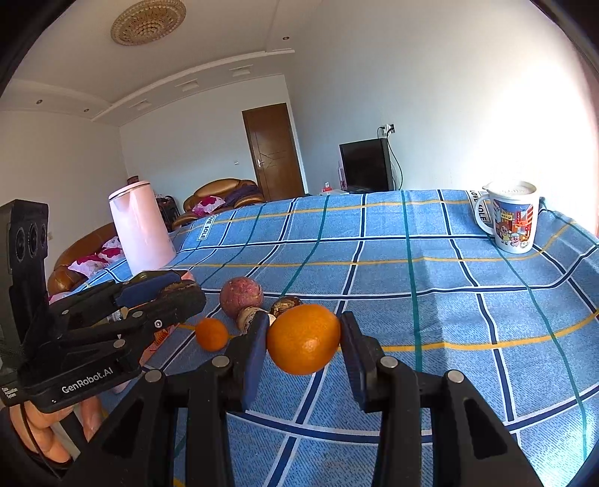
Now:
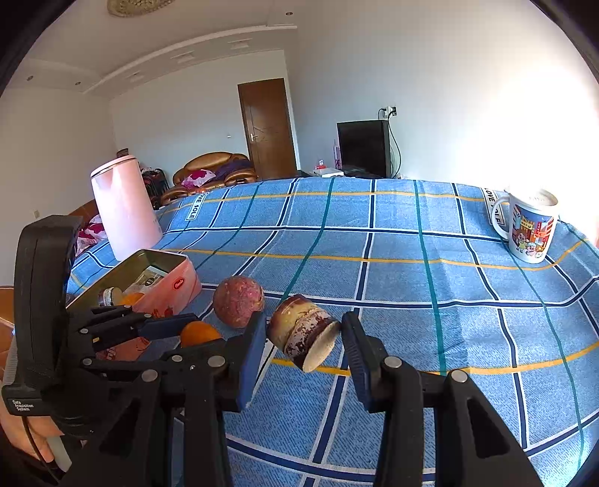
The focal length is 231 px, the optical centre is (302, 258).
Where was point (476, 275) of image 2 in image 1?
[458, 268]
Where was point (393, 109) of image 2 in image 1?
[391, 126]
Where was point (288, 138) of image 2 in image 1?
[294, 163]
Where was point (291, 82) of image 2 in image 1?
[293, 106]
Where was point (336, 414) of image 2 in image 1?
[319, 383]
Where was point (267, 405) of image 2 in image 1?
[261, 378]
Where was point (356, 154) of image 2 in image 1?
[361, 174]
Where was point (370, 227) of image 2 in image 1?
[360, 236]
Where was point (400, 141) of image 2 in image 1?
[400, 157]
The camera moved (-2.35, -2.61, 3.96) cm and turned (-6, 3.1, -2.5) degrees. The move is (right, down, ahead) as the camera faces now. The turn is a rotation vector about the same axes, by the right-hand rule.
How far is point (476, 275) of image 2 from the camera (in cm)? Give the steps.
In image 1: (458, 268)
Lens distortion: too large to triangulate
Depth ~ 22.0 cm
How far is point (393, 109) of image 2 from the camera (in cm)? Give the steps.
In image 1: (391, 126)
Lens distortion: too large to triangulate
Depth ~ 132.7 cm
